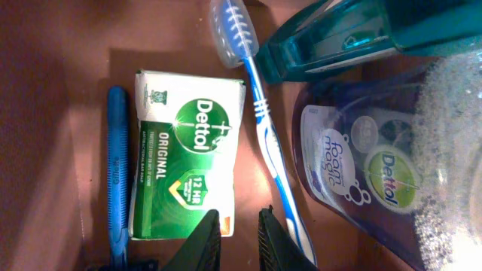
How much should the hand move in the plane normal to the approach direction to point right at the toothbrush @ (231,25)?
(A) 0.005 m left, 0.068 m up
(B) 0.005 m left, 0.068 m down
(A) 0.005 m left, 0.068 m up
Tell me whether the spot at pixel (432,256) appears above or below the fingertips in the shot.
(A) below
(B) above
(A) below
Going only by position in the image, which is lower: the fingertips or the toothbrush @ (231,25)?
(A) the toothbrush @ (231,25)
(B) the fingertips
(B) the fingertips
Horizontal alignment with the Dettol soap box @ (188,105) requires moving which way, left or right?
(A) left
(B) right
(A) left
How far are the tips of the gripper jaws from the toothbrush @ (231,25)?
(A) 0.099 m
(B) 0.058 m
(A) 0.099 m
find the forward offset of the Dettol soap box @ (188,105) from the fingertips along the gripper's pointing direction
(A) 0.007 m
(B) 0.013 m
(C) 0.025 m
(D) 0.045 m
(D) 0.045 m
